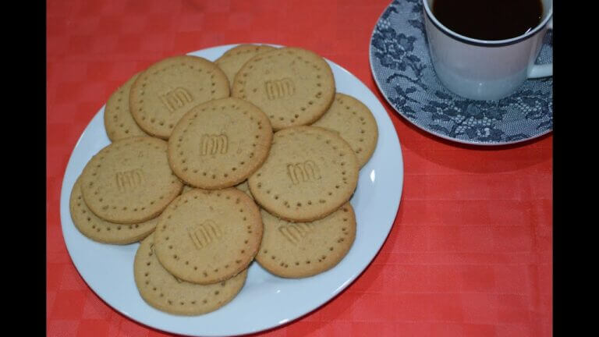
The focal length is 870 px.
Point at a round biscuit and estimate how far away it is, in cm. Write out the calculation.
Position in the image: (178, 289)
Edges: (133, 272), (228, 302)
Apparent size = sqrt((228 - 133)^2 + (302 - 272)^2) = 100 px
True size: about 6.1 cm
Distance = focal length * true size / apparent size = 870 * 6.1 / 100 = 53.1 cm
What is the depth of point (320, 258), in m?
0.531
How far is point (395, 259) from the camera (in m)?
0.579
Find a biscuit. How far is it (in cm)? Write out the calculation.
Position in the image: (305, 174)
Edges: (254, 199), (352, 151)
Apparent size = sqrt((352 - 254)^2 + (199 - 151)^2) = 109 px
True size: about 6.9 cm
Distance = focal length * true size / apparent size = 870 * 6.9 / 109 = 55.1 cm
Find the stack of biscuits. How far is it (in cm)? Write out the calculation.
Position in the image: (227, 173)
Edges: (84, 234), (367, 110)
Apparent size = sqrt((367 - 84)^2 + (234 - 110)^2) = 309 px
True size: about 19.7 cm
Distance = focal length * true size / apparent size = 870 * 19.7 / 309 = 55.5 cm
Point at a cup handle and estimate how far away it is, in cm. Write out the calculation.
Position in the image: (544, 67)
Edges: (538, 77), (552, 17)
Apparent size = sqrt((552 - 538)^2 + (77 - 17)^2) = 62 px
True size: about 4.1 cm
Distance = focal length * true size / apparent size = 870 * 4.1 / 62 = 57.5 cm
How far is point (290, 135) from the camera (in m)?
0.560
